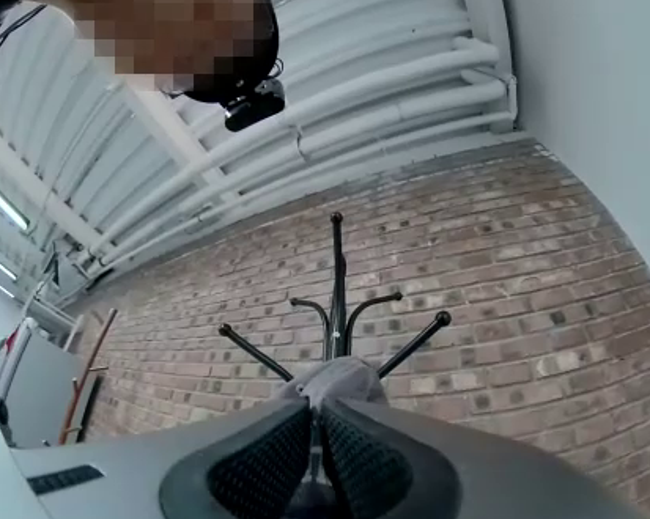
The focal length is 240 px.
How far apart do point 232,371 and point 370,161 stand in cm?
120.4

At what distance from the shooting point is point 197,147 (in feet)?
4.785

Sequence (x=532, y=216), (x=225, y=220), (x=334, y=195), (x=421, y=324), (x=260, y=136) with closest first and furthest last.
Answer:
1. (x=421, y=324)
2. (x=532, y=216)
3. (x=260, y=136)
4. (x=334, y=195)
5. (x=225, y=220)

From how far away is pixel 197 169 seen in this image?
122.3 cm

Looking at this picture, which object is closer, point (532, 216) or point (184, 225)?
point (532, 216)

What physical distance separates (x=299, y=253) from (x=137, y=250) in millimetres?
1629

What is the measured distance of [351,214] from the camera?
1.085 m

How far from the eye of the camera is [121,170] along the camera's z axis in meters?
1.616

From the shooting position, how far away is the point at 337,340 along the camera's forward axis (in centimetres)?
40.2

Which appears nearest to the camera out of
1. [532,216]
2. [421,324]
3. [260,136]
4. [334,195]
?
[421,324]

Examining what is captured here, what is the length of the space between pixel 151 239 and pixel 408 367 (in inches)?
78.23

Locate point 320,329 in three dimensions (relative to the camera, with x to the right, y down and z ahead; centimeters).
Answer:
(-1.4, 22.7, 74.7)

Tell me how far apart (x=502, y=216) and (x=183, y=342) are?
1438 mm

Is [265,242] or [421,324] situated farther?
[265,242]

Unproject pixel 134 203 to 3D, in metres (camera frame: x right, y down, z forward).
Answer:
(-1.807, -0.570, 1.878)

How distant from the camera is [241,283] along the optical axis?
1072 mm

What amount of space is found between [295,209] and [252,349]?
1.055m

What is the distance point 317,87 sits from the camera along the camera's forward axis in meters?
1.230

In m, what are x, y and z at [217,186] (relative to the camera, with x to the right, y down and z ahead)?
(-0.630, -0.443, 1.314)

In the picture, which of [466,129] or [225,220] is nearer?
[466,129]

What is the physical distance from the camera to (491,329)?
0.541 metres

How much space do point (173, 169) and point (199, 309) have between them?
4.124 feet

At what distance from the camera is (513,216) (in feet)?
2.402
